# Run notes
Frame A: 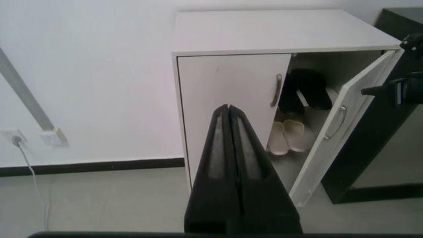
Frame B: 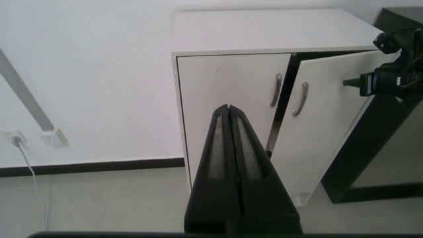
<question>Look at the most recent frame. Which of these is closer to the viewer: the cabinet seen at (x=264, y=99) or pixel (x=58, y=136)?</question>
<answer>cabinet seen at (x=264, y=99)</answer>
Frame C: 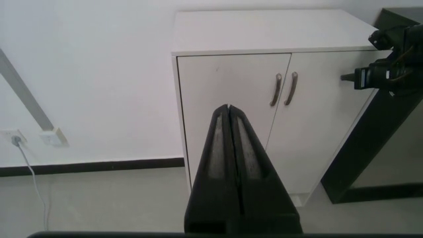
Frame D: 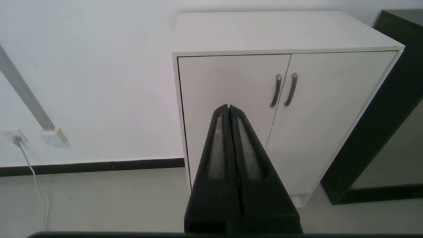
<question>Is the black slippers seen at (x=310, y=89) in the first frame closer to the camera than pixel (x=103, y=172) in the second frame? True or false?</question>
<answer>True</answer>
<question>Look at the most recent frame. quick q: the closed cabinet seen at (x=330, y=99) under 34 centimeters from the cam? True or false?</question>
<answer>False</answer>
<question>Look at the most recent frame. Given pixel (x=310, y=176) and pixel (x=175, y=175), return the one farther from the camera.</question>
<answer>pixel (x=175, y=175)</answer>
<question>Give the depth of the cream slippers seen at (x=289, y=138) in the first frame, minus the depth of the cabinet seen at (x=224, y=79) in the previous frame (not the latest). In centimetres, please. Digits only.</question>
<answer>32.6</answer>
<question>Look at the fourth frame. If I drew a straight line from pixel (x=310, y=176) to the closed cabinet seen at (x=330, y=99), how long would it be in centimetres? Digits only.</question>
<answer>36.2</answer>
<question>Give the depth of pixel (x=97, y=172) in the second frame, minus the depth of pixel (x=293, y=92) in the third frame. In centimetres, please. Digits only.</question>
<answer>56.4</answer>
